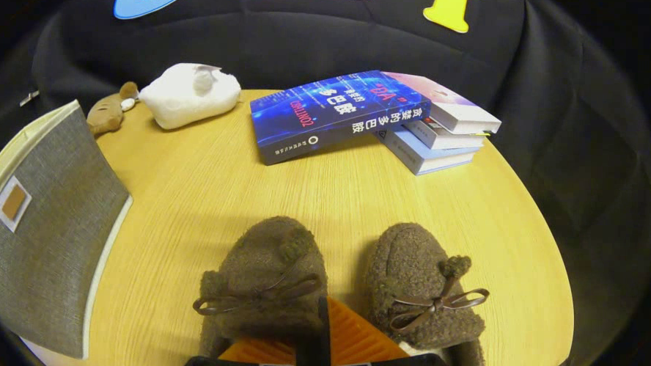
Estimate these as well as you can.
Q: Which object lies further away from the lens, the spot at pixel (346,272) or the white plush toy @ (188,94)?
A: The white plush toy @ (188,94).
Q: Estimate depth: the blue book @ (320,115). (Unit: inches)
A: 13 inches.
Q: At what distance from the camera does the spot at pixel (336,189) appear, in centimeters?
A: 30 centimeters.
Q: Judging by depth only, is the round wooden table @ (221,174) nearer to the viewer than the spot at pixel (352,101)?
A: Yes.
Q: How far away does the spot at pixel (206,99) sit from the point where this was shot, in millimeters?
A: 367 millimeters.
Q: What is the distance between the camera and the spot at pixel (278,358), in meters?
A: 0.07 meters.
